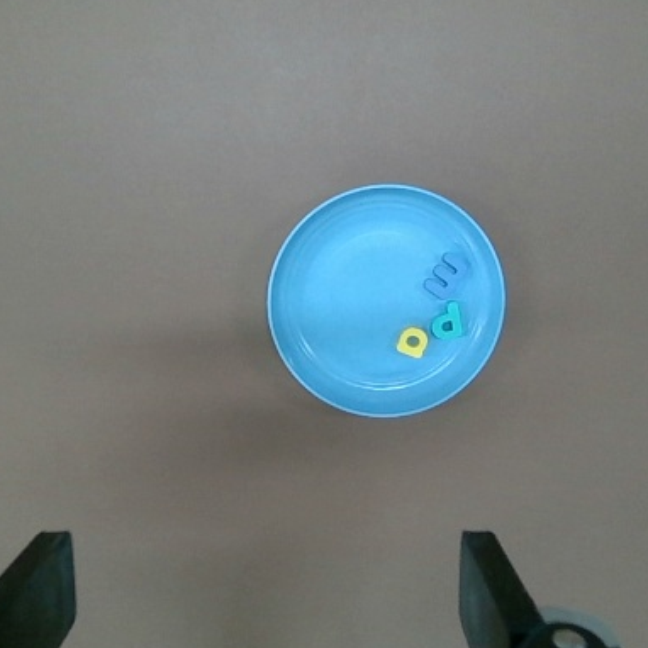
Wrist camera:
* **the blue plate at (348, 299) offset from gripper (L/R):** 4.2 cm to the right.
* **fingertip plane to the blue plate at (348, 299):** 40.3 cm.
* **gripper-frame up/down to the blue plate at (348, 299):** 2.6 cm up.
